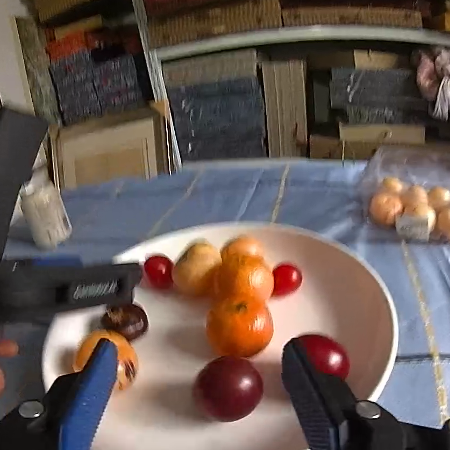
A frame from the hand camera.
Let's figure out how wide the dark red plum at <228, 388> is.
approx. 3.7cm

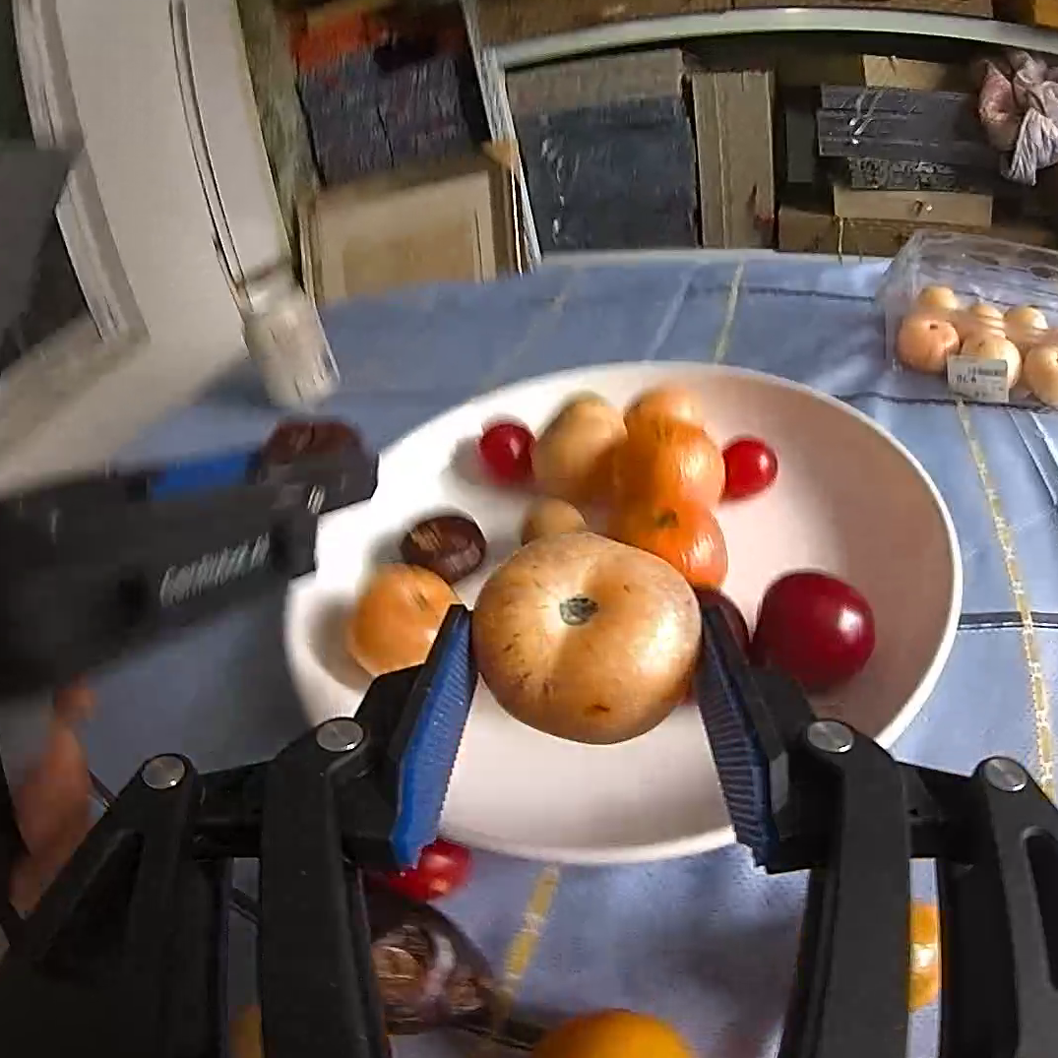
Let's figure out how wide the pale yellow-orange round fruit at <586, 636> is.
approx. 4.4cm

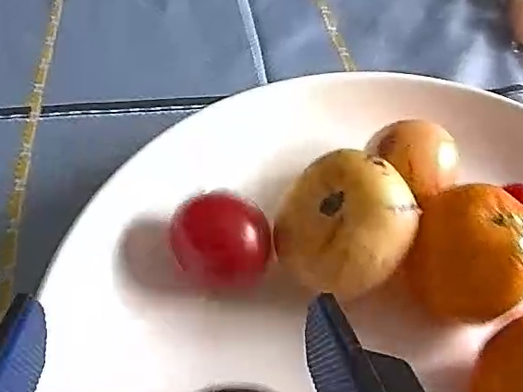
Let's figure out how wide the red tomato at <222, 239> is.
approx. 3.1cm

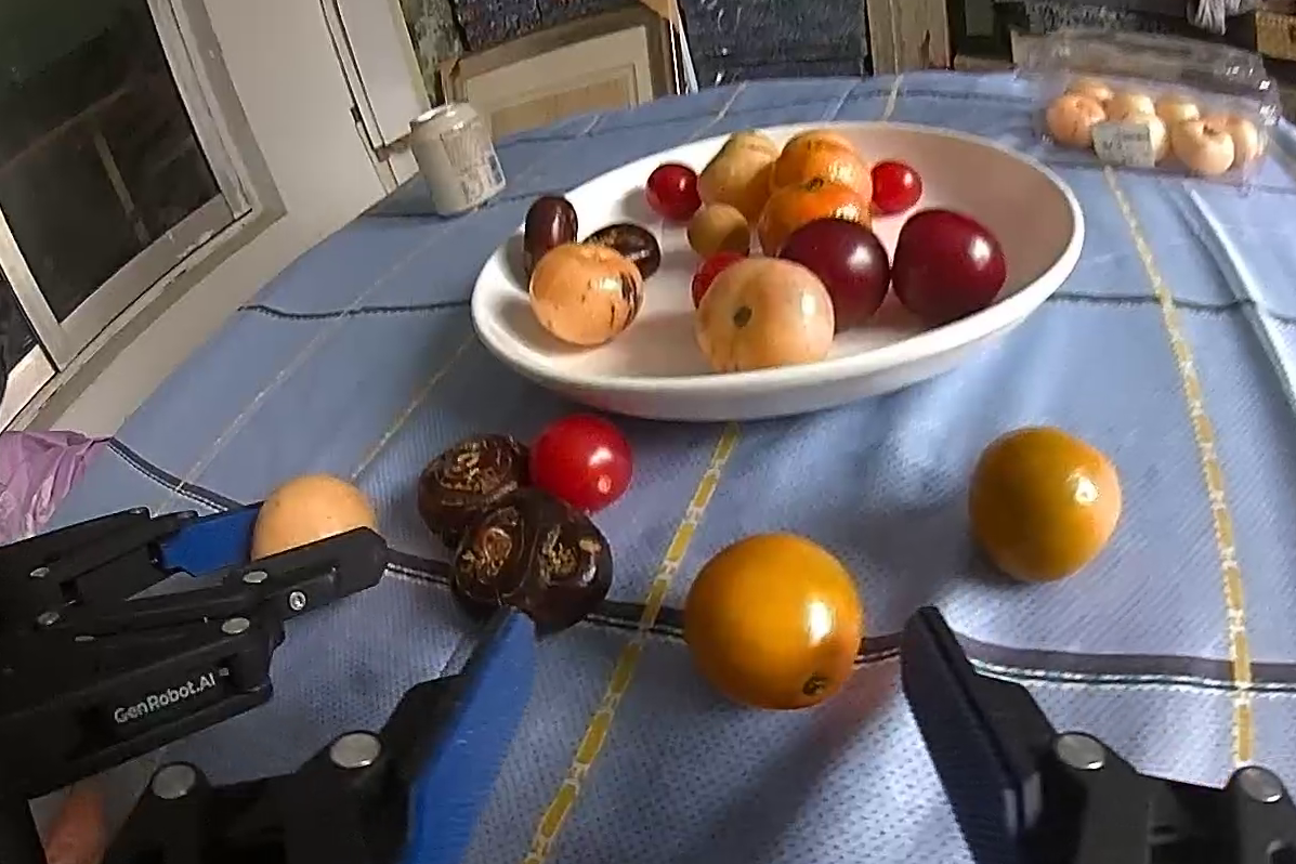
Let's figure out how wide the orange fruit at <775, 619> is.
approx. 3.8cm

